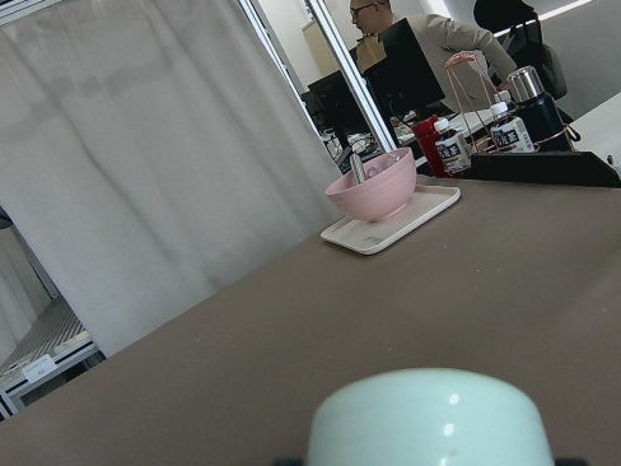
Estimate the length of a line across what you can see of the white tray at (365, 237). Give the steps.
True size ≈ 26.1 cm
Edge pixels: (339, 244), (460, 192)
Apparent size = √((460 − 339)² + (244 − 192)²) = 132 px
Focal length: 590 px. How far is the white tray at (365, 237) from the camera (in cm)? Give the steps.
Distance = focal length × true size / apparent size = 590 × 26.1 / 132 = 116.7 cm
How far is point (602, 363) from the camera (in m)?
0.473
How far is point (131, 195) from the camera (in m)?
1.753
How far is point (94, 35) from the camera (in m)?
1.741
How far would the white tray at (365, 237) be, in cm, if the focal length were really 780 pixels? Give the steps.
Distance = focal length × true size / apparent size = 780 × 26.1 / 132 = 154.2 cm
